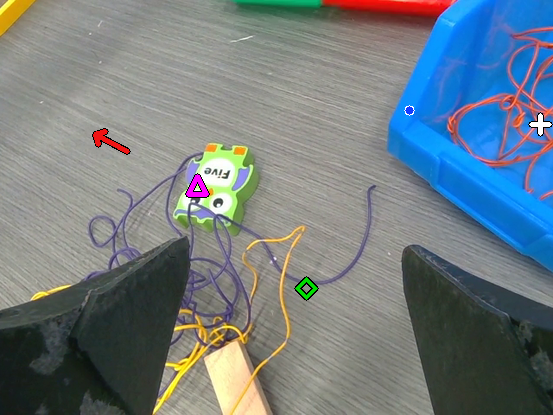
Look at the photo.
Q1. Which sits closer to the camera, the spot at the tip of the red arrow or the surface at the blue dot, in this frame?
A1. The surface at the blue dot

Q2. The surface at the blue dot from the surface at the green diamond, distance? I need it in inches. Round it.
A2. 5 inches

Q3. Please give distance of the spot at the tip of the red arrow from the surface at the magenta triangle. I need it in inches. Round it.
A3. 6 inches

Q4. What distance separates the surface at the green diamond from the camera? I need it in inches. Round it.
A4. 10 inches

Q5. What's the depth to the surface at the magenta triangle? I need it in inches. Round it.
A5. 12 inches

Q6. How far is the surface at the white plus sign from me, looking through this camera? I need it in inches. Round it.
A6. 10 inches

